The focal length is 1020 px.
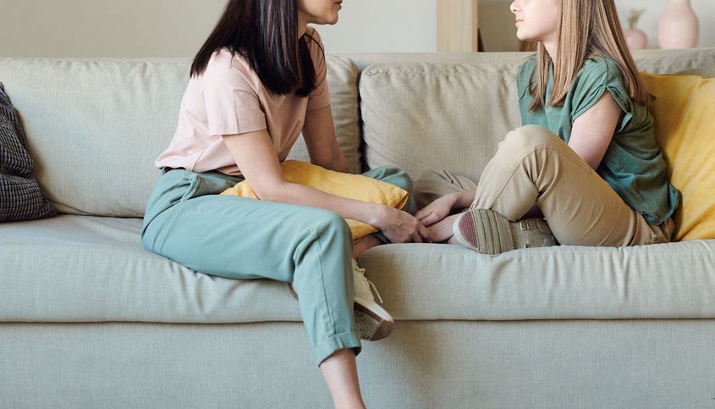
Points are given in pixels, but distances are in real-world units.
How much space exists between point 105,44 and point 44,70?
1599 mm

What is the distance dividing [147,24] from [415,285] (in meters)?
2.57

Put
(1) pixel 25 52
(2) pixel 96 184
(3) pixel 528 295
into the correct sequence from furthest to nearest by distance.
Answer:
(1) pixel 25 52 → (2) pixel 96 184 → (3) pixel 528 295

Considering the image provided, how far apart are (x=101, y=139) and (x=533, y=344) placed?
1.15m

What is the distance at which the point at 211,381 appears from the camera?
188 centimetres

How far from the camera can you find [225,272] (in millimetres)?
1803

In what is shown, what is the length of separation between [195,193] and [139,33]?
90.2 inches

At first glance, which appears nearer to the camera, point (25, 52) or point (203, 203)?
point (203, 203)

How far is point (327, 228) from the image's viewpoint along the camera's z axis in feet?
5.61

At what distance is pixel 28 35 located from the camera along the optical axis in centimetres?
398

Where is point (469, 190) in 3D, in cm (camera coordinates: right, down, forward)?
(24, -3, 219)

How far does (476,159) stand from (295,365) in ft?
2.55

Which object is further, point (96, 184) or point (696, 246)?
point (96, 184)

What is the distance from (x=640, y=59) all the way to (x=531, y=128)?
74 centimetres

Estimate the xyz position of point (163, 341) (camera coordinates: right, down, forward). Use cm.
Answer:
(-36, 25, 186)

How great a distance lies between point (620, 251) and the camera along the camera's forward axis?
6.19 feet

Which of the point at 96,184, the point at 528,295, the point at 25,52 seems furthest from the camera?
the point at 25,52

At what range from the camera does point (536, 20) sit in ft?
6.91

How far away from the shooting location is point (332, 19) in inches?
79.0

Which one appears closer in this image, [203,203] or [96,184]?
[203,203]

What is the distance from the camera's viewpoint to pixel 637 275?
6.05ft

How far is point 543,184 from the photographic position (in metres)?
1.87

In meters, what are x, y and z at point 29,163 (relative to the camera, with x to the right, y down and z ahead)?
(-0.76, -0.10, 2.36)
